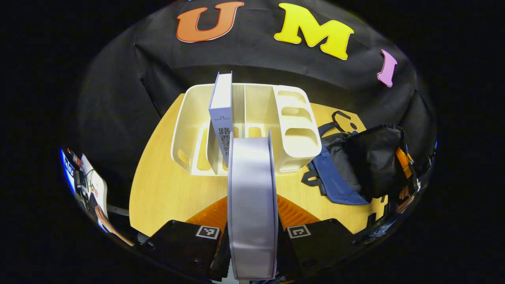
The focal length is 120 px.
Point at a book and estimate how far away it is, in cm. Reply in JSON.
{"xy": [219, 105], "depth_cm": 17.4}
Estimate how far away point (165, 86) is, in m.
0.511
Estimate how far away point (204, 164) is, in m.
0.362
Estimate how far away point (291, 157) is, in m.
0.257
